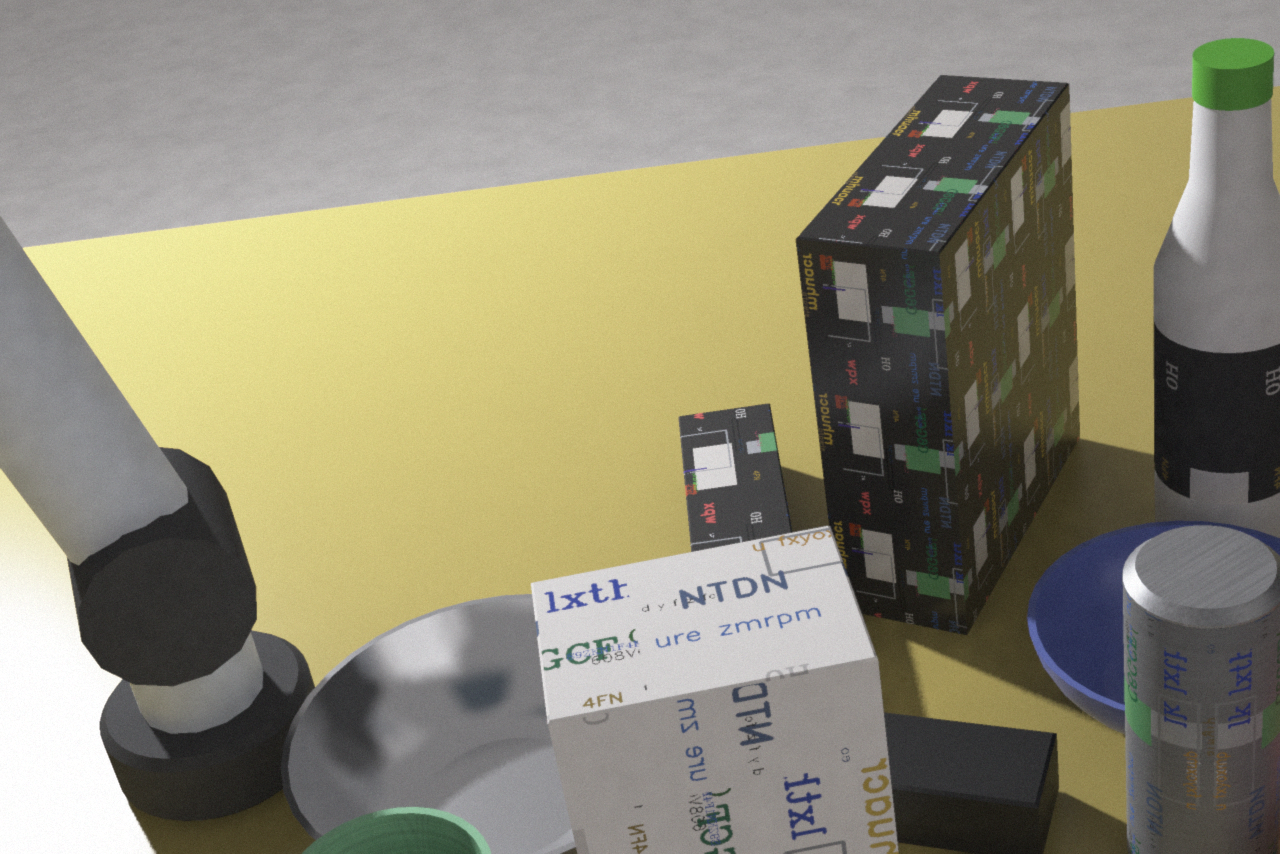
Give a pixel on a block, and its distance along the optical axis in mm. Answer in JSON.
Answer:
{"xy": [971, 785], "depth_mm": 711}

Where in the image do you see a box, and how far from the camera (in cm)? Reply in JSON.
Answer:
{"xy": [945, 344], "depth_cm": 75.1}

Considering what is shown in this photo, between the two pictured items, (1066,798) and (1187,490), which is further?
(1187,490)

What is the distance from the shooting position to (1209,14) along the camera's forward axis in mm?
3278

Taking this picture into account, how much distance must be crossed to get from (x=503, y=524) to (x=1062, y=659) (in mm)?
298

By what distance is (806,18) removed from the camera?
3.536 meters

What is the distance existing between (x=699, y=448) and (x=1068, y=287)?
187 mm

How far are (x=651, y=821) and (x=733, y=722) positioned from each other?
4.4 centimetres

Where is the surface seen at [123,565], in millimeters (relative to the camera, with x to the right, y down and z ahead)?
(-197, 53, 735)

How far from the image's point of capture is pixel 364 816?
671 millimetres

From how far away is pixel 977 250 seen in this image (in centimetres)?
76.7

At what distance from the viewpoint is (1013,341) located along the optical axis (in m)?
0.825

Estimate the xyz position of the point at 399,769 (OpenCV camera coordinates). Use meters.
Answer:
(-0.100, 0.142, 0.799)

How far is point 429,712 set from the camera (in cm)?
81.8

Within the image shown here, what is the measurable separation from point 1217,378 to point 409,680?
359 mm

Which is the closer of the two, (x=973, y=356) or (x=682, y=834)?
(x=682, y=834)

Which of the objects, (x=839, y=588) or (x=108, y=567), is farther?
(x=108, y=567)

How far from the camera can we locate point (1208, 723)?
0.637m

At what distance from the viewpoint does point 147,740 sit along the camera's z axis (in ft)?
2.614
